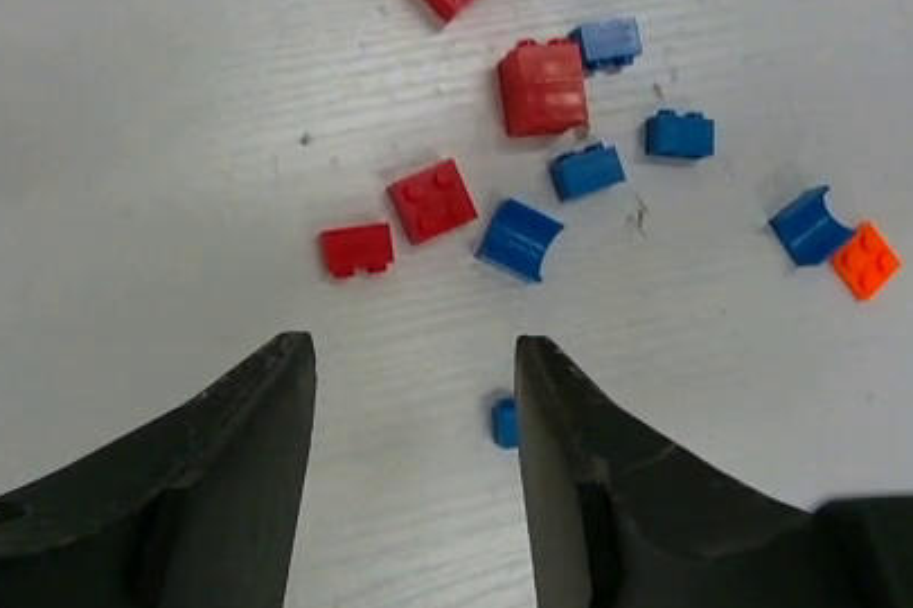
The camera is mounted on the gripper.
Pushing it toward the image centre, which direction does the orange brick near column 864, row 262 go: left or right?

left

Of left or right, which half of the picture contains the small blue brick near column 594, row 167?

right

